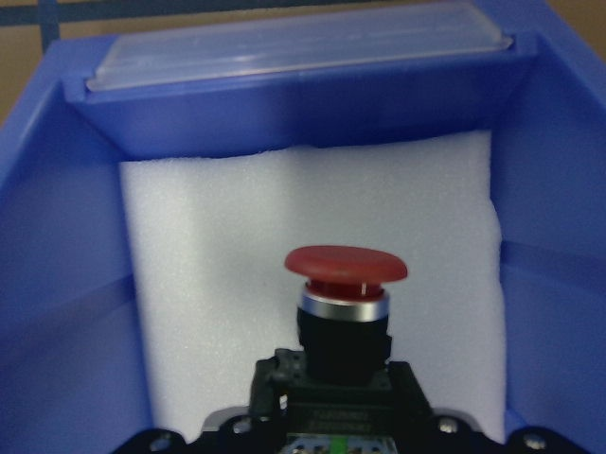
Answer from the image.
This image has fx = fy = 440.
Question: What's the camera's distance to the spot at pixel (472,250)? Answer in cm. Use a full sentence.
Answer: The spot at pixel (472,250) appears at a camera distance of 20.2 centimeters.

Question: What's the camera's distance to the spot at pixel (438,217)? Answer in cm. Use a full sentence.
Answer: The spot at pixel (438,217) appears at a camera distance of 20.1 centimeters.

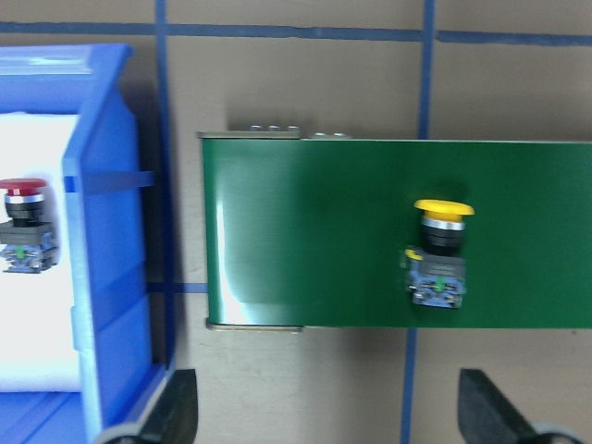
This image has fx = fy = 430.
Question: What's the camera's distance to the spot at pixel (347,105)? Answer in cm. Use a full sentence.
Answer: The spot at pixel (347,105) appears at a camera distance of 39.2 centimeters.

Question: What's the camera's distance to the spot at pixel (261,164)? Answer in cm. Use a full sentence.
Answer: The spot at pixel (261,164) appears at a camera distance of 33.4 centimeters.

